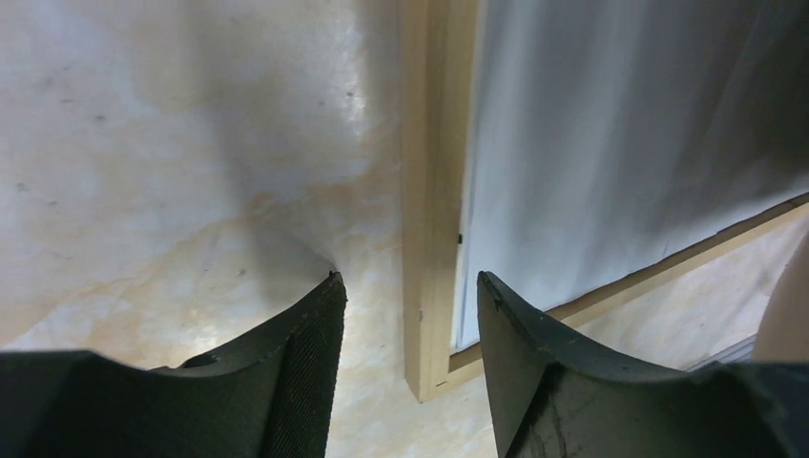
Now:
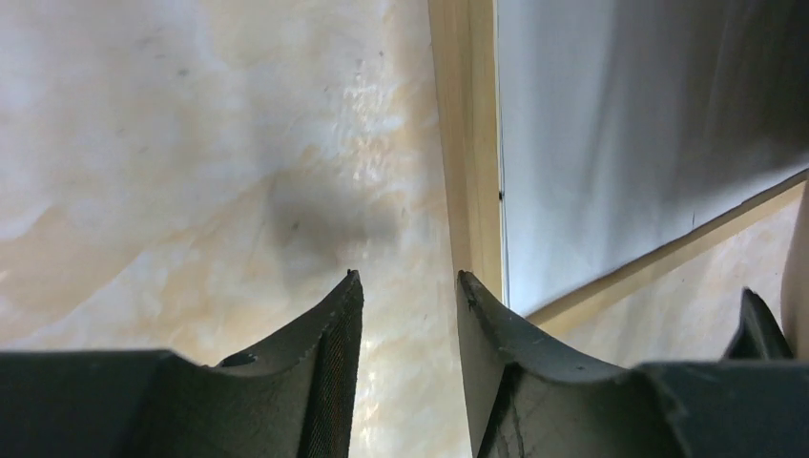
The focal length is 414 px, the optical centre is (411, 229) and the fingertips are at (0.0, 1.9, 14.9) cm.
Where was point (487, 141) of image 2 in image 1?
[451, 184]
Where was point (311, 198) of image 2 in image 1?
[261, 245]
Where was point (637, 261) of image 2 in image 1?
[605, 288]
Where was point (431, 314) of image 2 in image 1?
[388, 344]
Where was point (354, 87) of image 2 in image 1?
[316, 130]
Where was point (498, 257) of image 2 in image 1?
[451, 295]
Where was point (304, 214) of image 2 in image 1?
[252, 260]
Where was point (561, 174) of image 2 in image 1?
[538, 209]
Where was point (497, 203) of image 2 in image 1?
[456, 246]
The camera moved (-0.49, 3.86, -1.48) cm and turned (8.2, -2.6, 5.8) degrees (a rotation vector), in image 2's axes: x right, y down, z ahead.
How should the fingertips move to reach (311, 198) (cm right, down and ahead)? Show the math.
Same point in image 1: (261, 245)
Lens distortion: small
With the camera's turn undone = (261, 245) rotated by (-8.2, 2.6, -5.8) degrees = (285, 319)
Shift in y = 319 - 198 = 121 px
Pixels from centre = 319 - 229 = 90 px
Depth = (focal length * move down - pixels from centre * move ahead) / shift = (414 * 3.86 - 90 * (-1.48)) / 121 = (1598.04 - (-133.2)) / 121 = 1731.24 / 121 = 14.3 cm
Right of the camera = (x - centre x) * depth / focal length = (311 - 411) * 14.3 / 414 = -3.5 cm
Down from the camera = (y - centre y) * depth / focal length = (198 - 229) * 14.3 / 414 = -1.1 cm
From the fingertips = (right, down, depth) - fingertips = (-3.5, -1.1, 14.3) - (0.0, 1.9, 14.9) = (-3.5, -3.0, -0.6) cm
Would the fingertips close on that exact spot? no
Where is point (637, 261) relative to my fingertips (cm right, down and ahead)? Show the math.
Same point in image 1: (605, 288)
Lens distortion: small
With the camera's turn undone = (605, 288) rotated by (-8.2, 2.6, -5.8) degrees = (643, 330)
Shift in y = 330 - 261 = 69 px
Pixels from centre = 330 - 229 = 101 px
Depth = (focal length * move down - pixels from centre * move ahead) / shift = (414 * 3.86 - 101 * (-1.48)) / 69 = (1598.04 - (-149.48)) / 69 = 1747.52 / 69 = 25.3 cm
Right of the camera = (x - centre x) * depth / focal length = (637 - 411) * 25.3 / 414 = 13.8 cm
Down from the camera = (y - centre y) * depth / focal length = (261 - 229) * 25.3 / 414 = 2.0 cm
From the fingertips = (right, down, depth) - fingertips = (13.8, 2.0, 25.3) - (0.0, 1.9, 14.9) = (13.8, 0.1, 10.4) cm
Would the fingertips close on that exact spot? no
